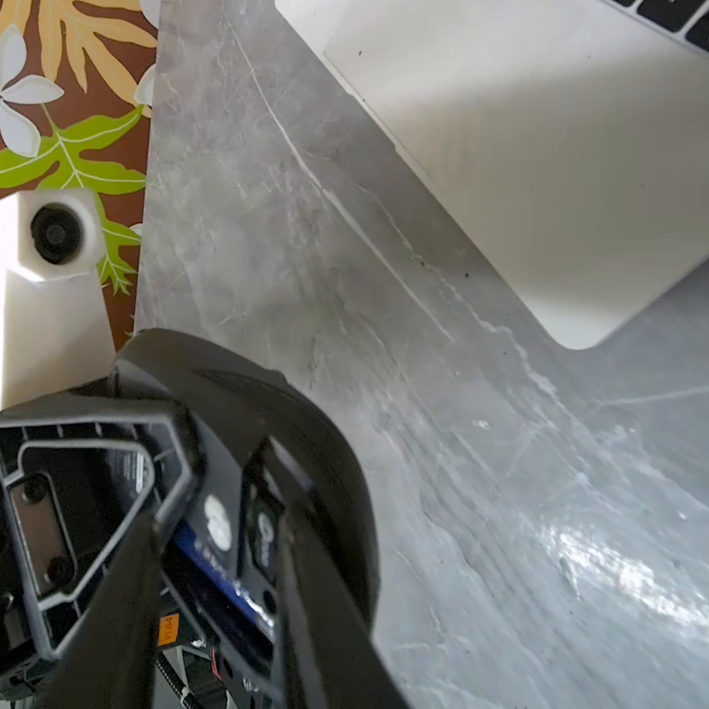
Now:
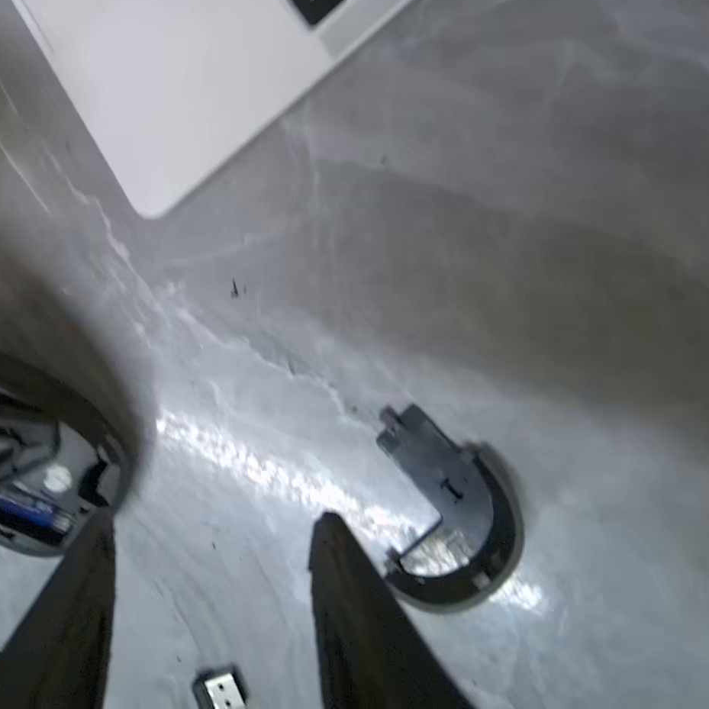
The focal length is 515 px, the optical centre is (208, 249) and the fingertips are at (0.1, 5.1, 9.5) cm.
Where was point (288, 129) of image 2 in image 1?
out of view
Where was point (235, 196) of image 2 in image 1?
[702, 319]
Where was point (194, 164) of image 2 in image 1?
[639, 281]
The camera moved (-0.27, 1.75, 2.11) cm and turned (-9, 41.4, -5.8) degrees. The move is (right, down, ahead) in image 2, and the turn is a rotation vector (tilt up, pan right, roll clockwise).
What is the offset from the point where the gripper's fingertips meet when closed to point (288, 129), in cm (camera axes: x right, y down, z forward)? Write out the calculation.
In image 1: out of view, so can't triangulate
Estimated depth ≈ 20.0 cm
Right of the camera ≈ 3.1 cm
Down from the camera ≈ -4.4 cm
From the fingertips = (right, down, depth) - fingertips = (3.1, -4.4, 20.0) - (0.1, 5.1, 9.5) = (3.0, -9.5, 10.5) cm
Would closing now pinch that exact spot? no
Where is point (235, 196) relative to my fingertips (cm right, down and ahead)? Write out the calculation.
In image 1: (702, 319)
Lens distortion: small, but non-square pixels can throw off triangulation
Estimated depth ≈ 20.7 cm
Right of the camera = (x - centre x) × depth / focal length = (235 - 208) × 20.7 / 515 = 1.1 cm
Down from the camera = (y - centre y) × depth / focal length = (196 - 249) × 20.7 / 515 = -2.1 cm
From the fingertips = (right, down, depth) - fingertips = (1.1, -2.1, 20.7) - (0.1, 5.1, 9.5) = (1.0, -7.2, 11.2) cm
Would closing now pinch that exact spot? no
